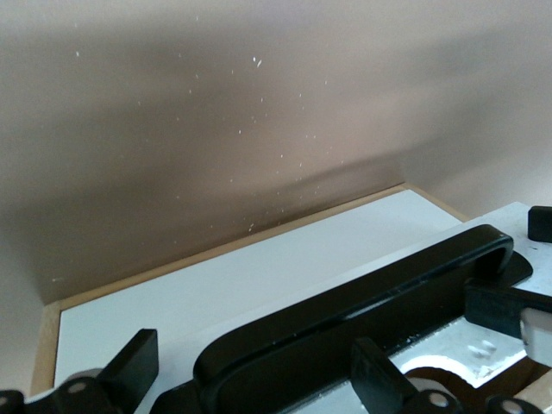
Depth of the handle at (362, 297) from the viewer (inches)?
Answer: 5.5 in
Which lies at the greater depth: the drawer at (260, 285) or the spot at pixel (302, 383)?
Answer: The drawer at (260, 285)
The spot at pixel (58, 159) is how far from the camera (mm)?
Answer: 201 mm
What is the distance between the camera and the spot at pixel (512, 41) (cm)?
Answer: 33.1 cm
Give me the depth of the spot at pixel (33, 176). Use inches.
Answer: 7.8 in
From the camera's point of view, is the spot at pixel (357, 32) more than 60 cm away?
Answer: No
